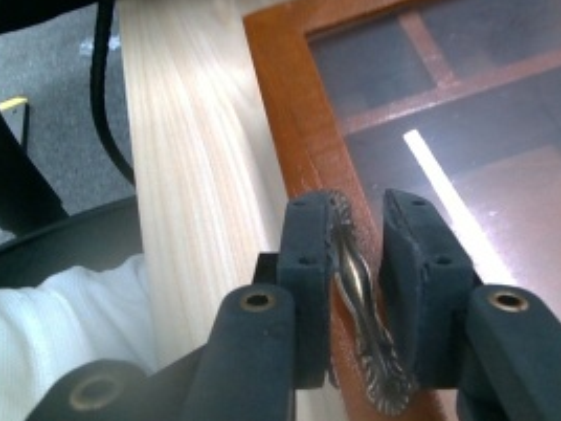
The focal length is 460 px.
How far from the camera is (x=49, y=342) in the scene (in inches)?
11.18

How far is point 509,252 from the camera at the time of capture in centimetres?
15.0

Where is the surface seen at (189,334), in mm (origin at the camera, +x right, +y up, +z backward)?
(-37, -51, -193)

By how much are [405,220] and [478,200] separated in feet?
0.285

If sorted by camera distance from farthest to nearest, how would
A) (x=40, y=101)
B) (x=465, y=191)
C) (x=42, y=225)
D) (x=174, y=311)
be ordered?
(x=40, y=101) > (x=42, y=225) > (x=174, y=311) > (x=465, y=191)

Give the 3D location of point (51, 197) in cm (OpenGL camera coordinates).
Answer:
(-21.8, 1.2, -45.2)

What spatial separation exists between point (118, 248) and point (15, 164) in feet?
0.382

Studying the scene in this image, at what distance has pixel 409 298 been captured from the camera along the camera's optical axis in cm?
8.1

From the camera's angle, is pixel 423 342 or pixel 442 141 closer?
pixel 423 342

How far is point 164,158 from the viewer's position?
0.245 m

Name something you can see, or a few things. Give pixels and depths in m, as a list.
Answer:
- small ornate metal latch (365, 306): 0.093 m

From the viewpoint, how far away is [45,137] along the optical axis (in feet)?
4.248

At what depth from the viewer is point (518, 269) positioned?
14.5cm

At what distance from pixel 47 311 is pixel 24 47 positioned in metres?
1.540

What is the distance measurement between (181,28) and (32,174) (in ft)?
0.725

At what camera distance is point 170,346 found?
0.193 metres

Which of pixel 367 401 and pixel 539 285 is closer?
pixel 367 401

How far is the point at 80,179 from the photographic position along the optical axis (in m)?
1.181
